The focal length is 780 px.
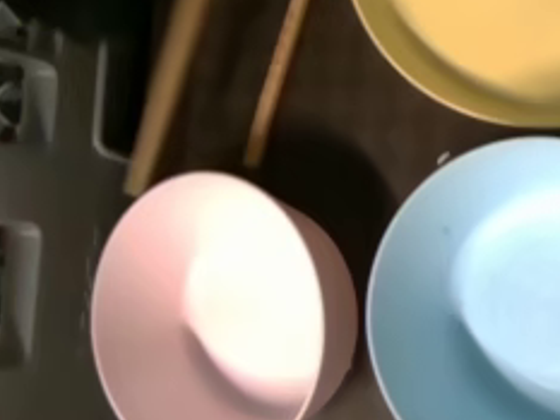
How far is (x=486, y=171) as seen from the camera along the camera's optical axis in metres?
0.27

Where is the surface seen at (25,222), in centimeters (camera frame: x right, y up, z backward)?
(-10.6, -0.5, -36.1)

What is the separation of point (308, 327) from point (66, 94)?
0.15 m

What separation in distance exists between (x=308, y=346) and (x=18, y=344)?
12.7 centimetres

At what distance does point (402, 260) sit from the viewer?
0.916 feet

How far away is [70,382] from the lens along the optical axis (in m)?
0.38

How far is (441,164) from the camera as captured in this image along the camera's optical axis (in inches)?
12.28

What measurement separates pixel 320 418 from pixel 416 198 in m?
0.12

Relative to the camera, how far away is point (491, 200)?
0.913ft

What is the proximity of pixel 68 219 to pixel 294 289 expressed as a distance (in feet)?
0.36

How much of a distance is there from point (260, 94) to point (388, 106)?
6.7cm

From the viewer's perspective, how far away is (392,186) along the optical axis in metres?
0.33

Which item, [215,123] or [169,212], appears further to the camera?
[215,123]

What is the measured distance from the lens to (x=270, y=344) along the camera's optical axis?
0.36 meters

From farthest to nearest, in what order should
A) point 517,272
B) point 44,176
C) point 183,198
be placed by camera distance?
point 44,176
point 183,198
point 517,272

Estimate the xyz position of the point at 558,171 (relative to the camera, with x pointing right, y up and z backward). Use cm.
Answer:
(9.7, 1.4, -26.1)

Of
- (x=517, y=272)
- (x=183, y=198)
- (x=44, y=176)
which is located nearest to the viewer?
(x=517, y=272)

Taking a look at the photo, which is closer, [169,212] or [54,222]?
[169,212]

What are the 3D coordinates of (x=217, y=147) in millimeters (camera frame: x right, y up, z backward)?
(-27, 29, -381)

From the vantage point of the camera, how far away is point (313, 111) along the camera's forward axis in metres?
0.35

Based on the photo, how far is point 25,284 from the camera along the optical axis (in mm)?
367

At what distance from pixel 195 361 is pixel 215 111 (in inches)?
4.62
